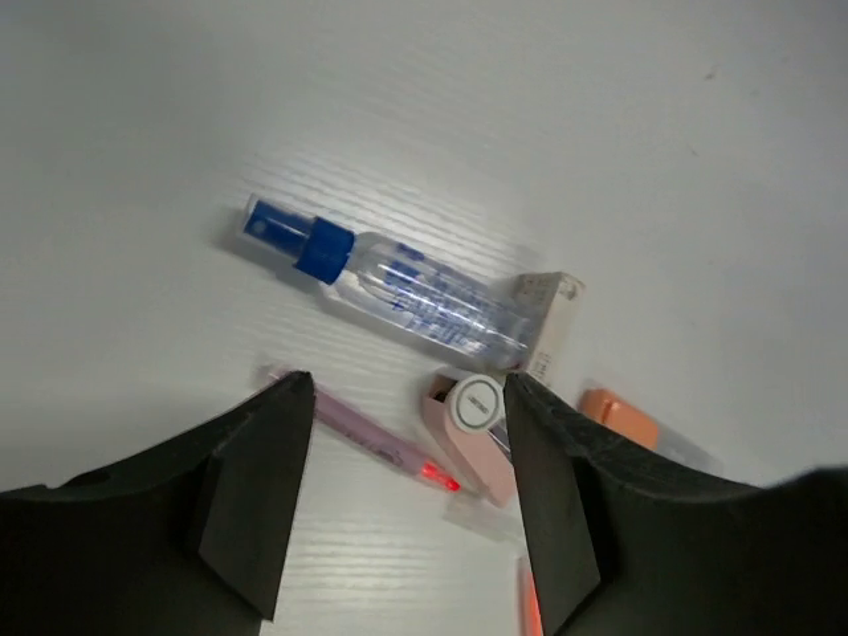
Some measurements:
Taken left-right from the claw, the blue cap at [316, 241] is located 0.034 meters to the left.
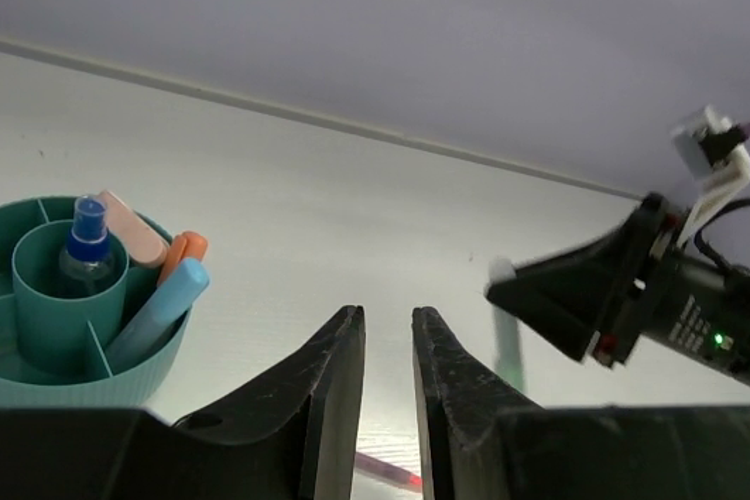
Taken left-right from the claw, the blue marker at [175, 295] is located 0.140 meters to the left.
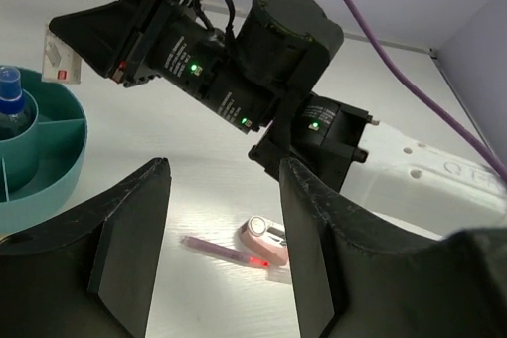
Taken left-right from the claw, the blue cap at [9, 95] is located 0.175 meters to the left.
